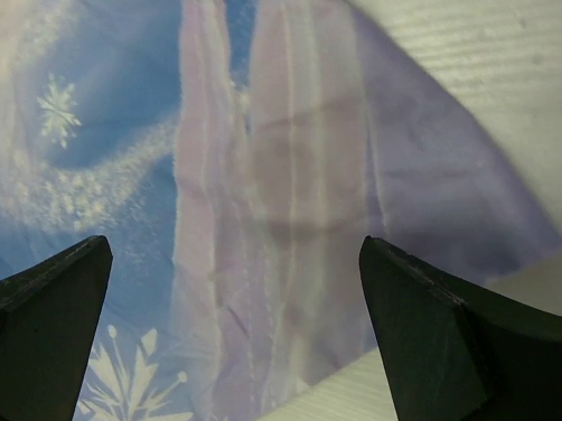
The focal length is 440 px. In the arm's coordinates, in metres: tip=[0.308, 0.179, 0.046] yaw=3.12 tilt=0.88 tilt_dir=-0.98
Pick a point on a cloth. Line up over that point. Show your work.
Cloth: at (183, 101)
Spot straight below the gripper: (288, 221)
Gap right in the image: about -0.054 m
Gap up in the image: about 0.049 m
Image right, in the arm's axes = (cos(yaw), sin(yaw)) = (cos(3.12), sin(3.12)) = (-1.000, 0.022)
Image up, in the arm's axes = (-sin(yaw), cos(yaw)) = (-0.022, -1.000)
Move = gap right * image right + gap up * image up = -0.054 * (-1.000, 0.022) + 0.049 * (-0.022, -1.000) = (0.053, -0.050) m
Target = tip + move = (0.308, 0.179) + (0.053, -0.050) = (0.361, 0.129) m
Distance to move = sqrt(0.053^2 + (-0.050)^2) = 0.073 m
Lined up already (within 0.02 m)? 0.073 >= 0.02, so no
